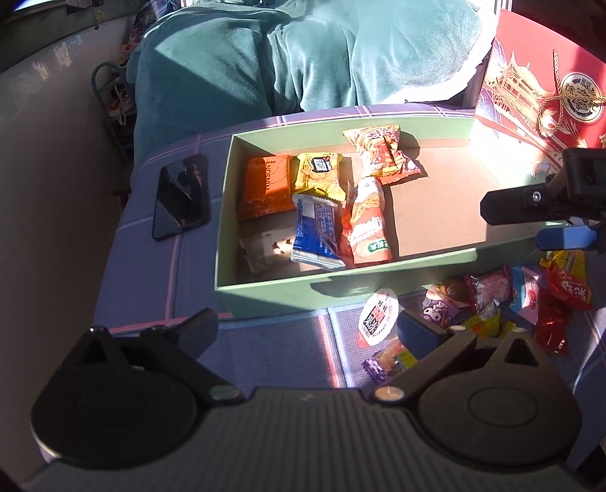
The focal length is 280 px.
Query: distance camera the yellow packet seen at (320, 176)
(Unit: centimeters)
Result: Roughly 33.2cm from the viewpoint.
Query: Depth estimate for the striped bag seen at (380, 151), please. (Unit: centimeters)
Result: Depth: 31.6cm.
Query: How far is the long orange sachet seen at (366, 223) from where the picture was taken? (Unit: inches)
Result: Looks like 11.3in.
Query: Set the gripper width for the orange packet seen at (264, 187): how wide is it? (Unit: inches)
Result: That'd be about 2.3in.
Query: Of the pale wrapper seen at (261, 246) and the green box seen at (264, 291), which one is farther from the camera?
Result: Probably the pale wrapper.
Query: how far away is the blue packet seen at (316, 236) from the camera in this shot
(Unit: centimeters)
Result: 26.7cm, roughly.
